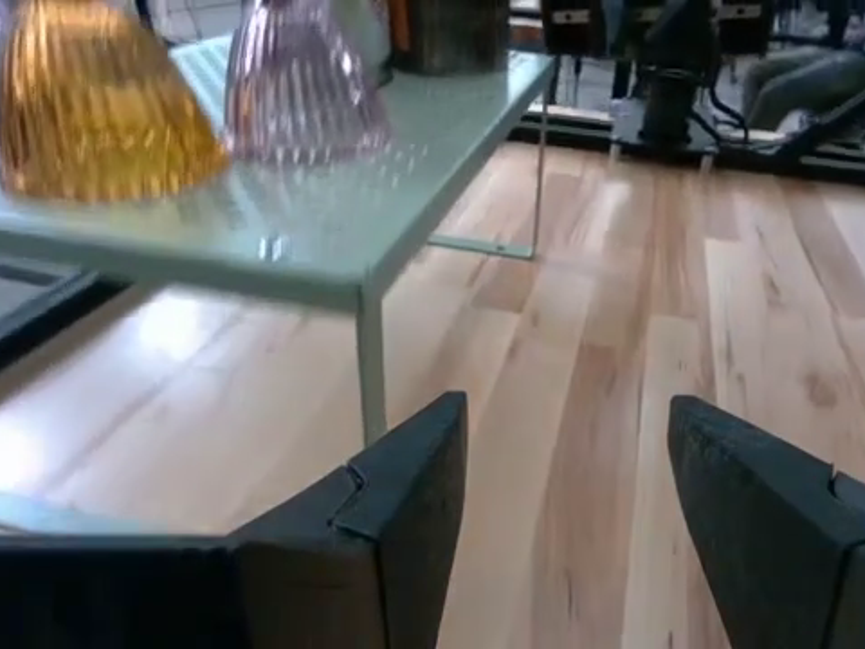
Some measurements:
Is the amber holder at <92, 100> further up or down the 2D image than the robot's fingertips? up
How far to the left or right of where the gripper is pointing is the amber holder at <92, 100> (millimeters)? 144 millimeters left
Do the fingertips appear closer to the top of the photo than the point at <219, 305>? no
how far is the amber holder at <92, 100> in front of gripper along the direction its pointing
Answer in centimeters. 9.8 centimeters
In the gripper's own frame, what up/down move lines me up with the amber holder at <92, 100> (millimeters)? 62 millimeters up
